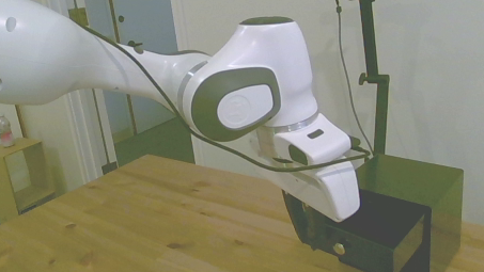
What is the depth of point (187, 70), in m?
0.523
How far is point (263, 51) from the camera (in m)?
0.492
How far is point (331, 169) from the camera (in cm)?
50.4
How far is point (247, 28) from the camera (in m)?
0.500
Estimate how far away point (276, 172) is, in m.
0.618
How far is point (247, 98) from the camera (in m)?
0.477
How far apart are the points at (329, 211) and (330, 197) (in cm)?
3.1
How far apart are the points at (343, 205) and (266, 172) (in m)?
0.159
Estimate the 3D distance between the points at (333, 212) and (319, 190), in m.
0.031
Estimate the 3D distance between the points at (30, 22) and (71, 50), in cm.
4.8
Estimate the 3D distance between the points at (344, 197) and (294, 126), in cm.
10.4
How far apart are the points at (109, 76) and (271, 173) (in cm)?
27.7
